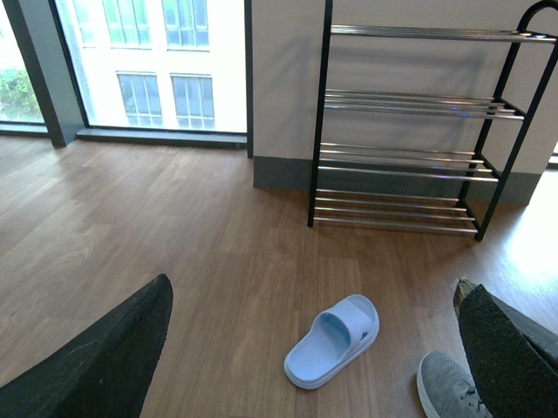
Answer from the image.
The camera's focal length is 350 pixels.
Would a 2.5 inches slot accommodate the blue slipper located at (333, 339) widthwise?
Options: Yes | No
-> No
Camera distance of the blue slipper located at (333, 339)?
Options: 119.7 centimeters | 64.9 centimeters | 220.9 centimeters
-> 64.9 centimeters
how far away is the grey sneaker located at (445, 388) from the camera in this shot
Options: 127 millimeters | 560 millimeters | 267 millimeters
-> 560 millimeters
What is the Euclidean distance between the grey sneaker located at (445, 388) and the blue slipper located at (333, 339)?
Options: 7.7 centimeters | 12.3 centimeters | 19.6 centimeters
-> 19.6 centimeters
